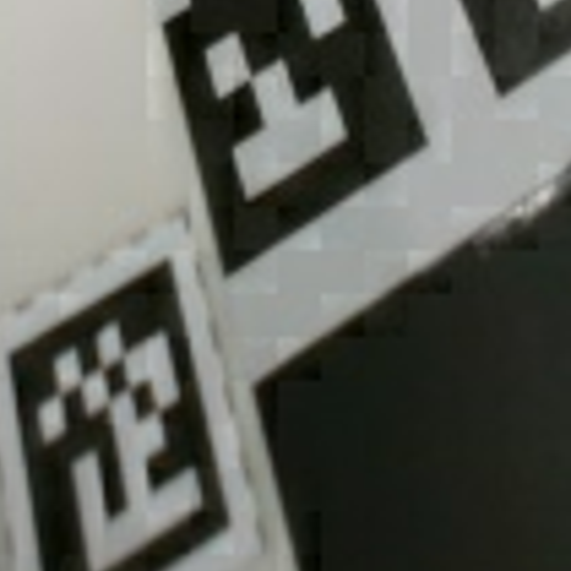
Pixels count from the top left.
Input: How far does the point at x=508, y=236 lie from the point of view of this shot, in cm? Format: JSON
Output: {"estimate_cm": 14.0}
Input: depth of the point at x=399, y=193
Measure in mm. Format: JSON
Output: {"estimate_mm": 141}
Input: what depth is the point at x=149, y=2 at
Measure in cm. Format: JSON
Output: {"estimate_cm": 11.2}
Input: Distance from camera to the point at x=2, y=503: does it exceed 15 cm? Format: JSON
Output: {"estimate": false}
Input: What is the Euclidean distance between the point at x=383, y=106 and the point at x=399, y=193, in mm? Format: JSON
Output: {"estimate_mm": 10}
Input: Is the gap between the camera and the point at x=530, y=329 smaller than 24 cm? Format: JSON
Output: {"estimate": true}
